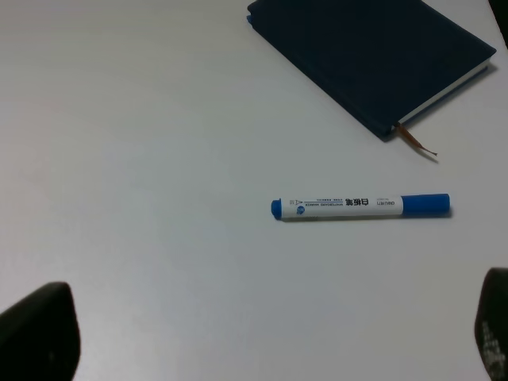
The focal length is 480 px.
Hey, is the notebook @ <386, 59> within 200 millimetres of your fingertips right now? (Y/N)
N

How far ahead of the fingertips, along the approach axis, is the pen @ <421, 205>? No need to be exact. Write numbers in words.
two hundred forty-eight millimetres

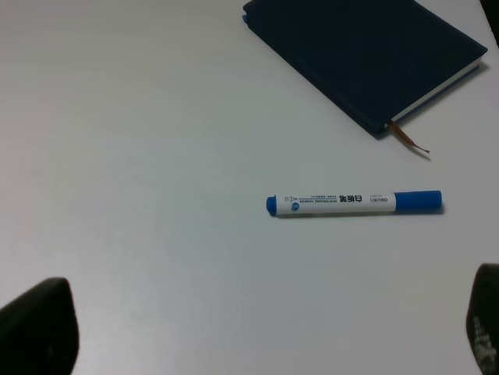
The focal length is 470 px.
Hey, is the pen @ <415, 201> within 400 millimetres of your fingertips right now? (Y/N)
Y

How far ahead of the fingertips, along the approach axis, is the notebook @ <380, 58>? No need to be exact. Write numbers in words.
three hundred eighty-two millimetres

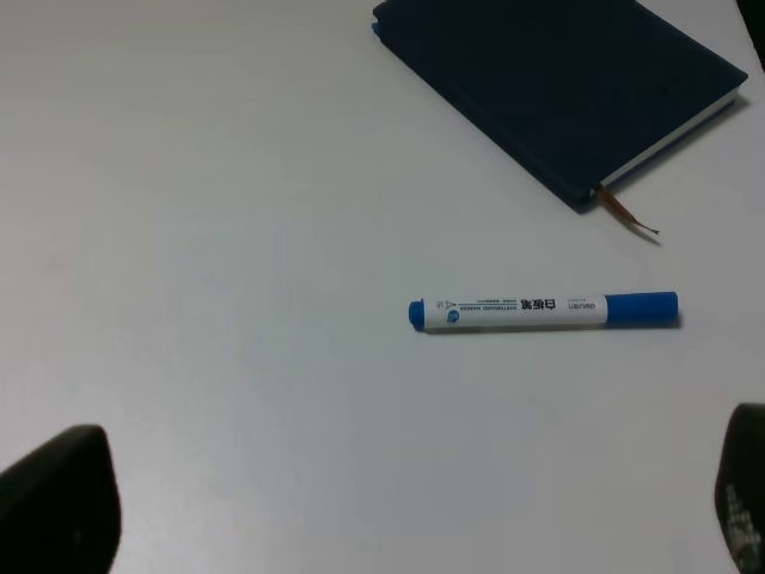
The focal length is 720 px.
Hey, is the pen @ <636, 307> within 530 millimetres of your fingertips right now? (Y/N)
Y

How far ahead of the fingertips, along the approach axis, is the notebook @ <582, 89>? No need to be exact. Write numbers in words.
three hundred eighty-two millimetres

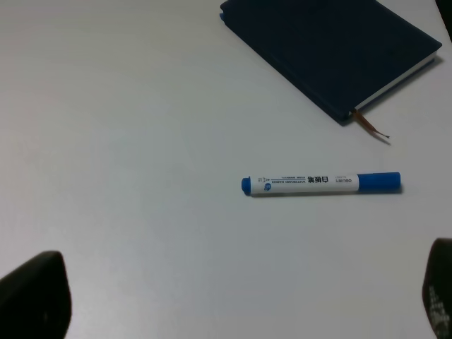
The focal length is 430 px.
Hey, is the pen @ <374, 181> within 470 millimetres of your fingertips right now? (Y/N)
Y

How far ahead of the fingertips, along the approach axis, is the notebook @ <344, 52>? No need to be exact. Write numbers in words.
three hundred eighty-two millimetres

